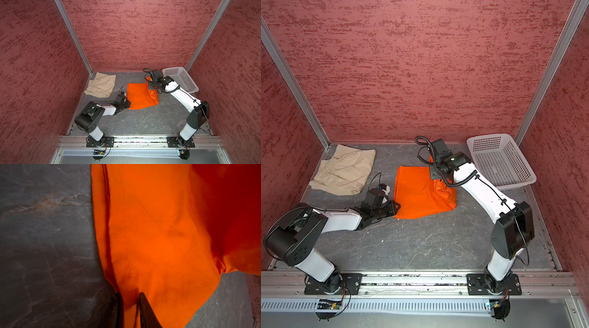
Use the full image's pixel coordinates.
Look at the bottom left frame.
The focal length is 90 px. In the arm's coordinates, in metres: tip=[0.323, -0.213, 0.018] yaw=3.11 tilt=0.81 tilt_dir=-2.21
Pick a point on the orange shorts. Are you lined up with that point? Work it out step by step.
Orange shorts: pixel (155, 235)
Going straight down, the gripper lands at: (128, 298)
Error right in the image: about 0.037 m
Error up in the image: about 0.066 m
Image right, in the arm's axes = (cos(yaw), sin(yaw)) = (cos(3.11), sin(3.11)) = (-1.000, 0.032)
Image up, in the arm's axes = (-sin(yaw), cos(yaw)) = (-0.032, -1.000)
Move = error right * image right + error up * image up = 0.037 * (-1.000, 0.032) + 0.066 * (-0.032, -1.000) = (-0.039, -0.065) m
Target = tip + move = (0.323, -0.213) + (-0.039, -0.065) = (0.284, -0.278) m
Length of the move = sqrt((-0.039)^2 + (-0.065)^2) = 0.076 m
Lined up (within 0.02 m)? 0.076 >= 0.02, so no
